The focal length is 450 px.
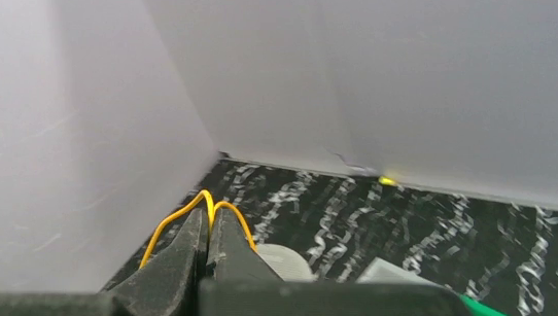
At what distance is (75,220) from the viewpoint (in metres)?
0.886

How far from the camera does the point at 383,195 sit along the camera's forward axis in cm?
88.0

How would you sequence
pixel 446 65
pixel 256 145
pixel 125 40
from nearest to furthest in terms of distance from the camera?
pixel 446 65 → pixel 125 40 → pixel 256 145

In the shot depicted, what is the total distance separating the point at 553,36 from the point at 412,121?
0.825 feet

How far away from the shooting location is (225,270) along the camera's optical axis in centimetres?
9.0

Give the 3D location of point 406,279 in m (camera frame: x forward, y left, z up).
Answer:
(0.632, -0.174, -0.168)

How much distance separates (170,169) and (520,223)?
0.730 metres

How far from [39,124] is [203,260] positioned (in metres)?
0.831

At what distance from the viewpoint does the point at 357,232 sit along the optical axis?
82.6 cm

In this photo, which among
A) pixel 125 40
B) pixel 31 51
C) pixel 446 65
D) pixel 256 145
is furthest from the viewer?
pixel 256 145

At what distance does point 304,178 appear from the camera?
99.3 cm

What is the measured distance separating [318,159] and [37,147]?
1.899ft

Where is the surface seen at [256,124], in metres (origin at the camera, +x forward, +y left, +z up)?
(1.042, 0.054, 0.079)

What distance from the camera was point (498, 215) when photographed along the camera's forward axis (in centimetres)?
76.4

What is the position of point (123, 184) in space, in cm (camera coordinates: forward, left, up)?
(96.7, 34.9, -6.0)

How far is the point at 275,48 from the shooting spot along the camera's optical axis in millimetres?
866

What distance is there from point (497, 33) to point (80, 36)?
721mm

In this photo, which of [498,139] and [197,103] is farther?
[197,103]

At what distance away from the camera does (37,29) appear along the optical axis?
77.6cm

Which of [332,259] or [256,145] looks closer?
[332,259]

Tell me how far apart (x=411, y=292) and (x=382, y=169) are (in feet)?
2.984

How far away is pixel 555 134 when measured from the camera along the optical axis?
27.38 inches

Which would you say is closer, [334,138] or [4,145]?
[4,145]
